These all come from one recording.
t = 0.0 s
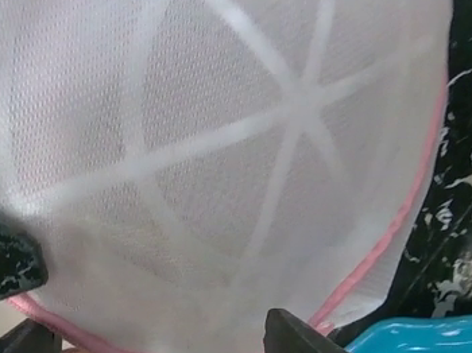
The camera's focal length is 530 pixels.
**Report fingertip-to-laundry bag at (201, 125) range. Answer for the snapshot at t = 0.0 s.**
0.056 m

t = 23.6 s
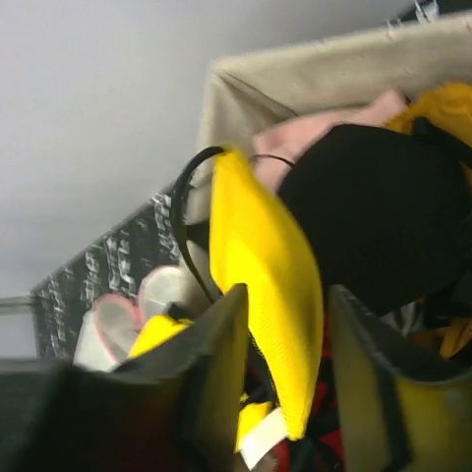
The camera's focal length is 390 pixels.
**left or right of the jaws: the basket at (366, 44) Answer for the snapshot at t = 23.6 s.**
Right

